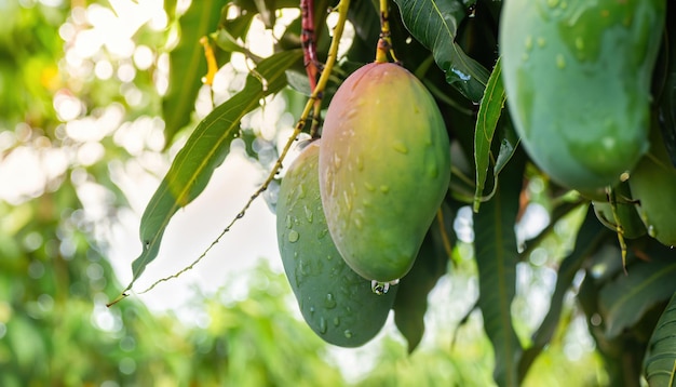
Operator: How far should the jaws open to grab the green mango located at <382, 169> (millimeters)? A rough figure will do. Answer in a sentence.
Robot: From the image, the width of the green mango located at <382, 169> is estimated at 65mm.
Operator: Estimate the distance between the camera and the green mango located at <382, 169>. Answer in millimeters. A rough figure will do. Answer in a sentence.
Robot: The distance from the camera to the green mango located at <382, 169> is 605mm.
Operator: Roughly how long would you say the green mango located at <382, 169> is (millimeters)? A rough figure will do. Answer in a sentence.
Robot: A ruler laid along the green mango located at <382, 169> would read about 109mm.
